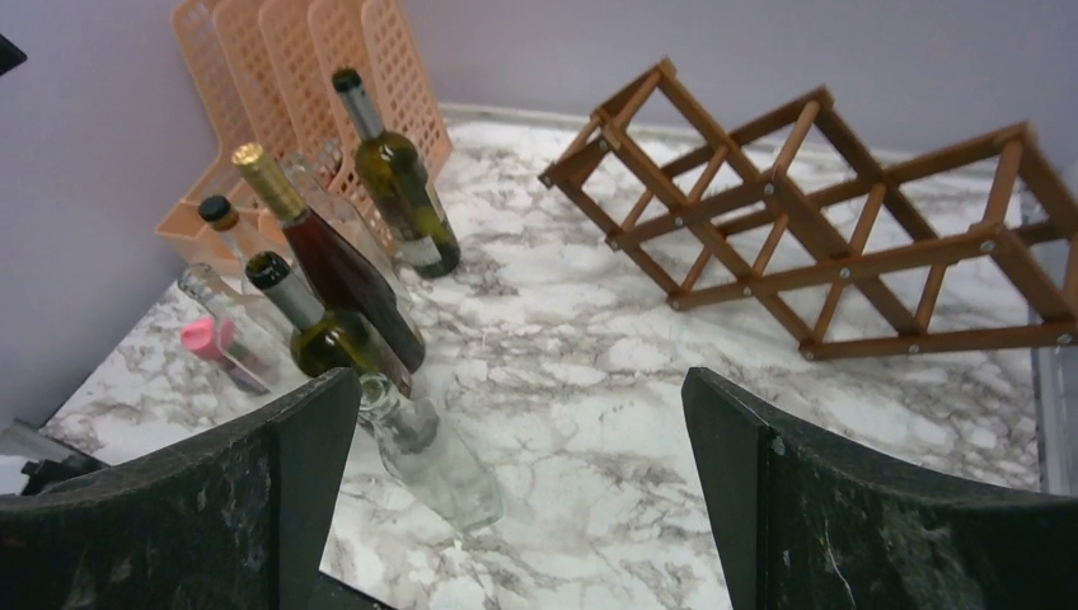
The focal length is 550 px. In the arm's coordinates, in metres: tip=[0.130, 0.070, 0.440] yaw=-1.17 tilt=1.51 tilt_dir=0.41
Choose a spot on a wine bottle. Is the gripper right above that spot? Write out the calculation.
Wine bottle: pixel (334, 342)
Going straight down, the gripper lands: below the image
Offset right in the image ~ -0.213 m
Offset up in the image ~ 0.181 m
Image right, in the arm's axes = (cos(yaw), sin(yaw)) = (cos(-1.17), sin(-1.17)) = (0.390, -0.921)
Image up, in the arm's axes = (-sin(yaw), cos(yaw)) = (0.921, 0.390)
Move = offset right * image right + offset up * image up = -0.213 * (0.390, -0.921) + 0.181 * (0.921, 0.390) = (0.084, 0.267) m
Target = tip + move = (0.130, 0.070) + (0.084, 0.267) = (0.214, 0.337) m
Distance to move = sqrt(0.084**2 + 0.267**2) = 0.280 m
Lined up (within 0.02 m)? 0.280 >= 0.02, so no
